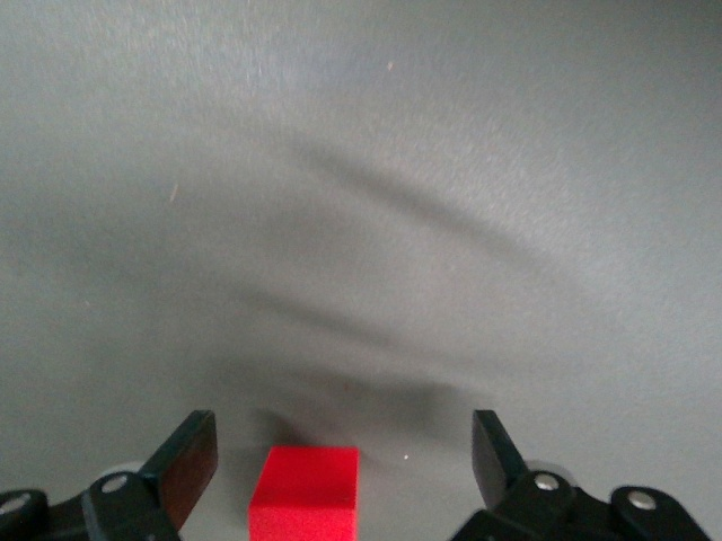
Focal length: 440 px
The camera sees the red cube near 305,493 at a depth of 14.5 centimetres.
The vector from the spot at 640,203 to the red cube near 305,493 has a length of 15.6 centimetres.
The distance between the lens and the spot at 640,203 is 15.7 centimetres.
Along the camera's viewing axis, the spot at 494,89 is 15.1 centimetres out.
The real-world distance between the spot at 494,89 and the spot at 212,324 is approximately 13.2 centimetres.
In this image, the depth of the spot at 137,228 is roughly 15.7 centimetres.
